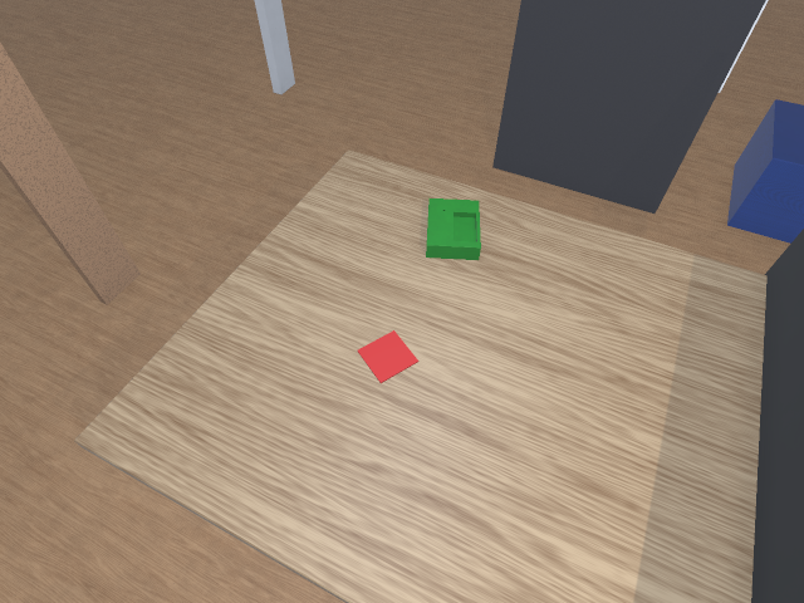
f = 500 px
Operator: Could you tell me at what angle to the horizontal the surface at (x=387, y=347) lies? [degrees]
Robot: 0
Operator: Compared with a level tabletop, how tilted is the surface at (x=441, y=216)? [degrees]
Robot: 0
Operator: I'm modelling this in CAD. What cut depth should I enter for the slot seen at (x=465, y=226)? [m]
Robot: 0.013
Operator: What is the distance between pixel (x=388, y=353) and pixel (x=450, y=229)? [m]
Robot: 0.298
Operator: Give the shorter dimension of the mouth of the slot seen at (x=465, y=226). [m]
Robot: 0.046
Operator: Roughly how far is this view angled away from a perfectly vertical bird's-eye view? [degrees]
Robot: 39
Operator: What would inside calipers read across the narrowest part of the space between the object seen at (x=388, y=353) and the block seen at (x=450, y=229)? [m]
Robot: 0.189
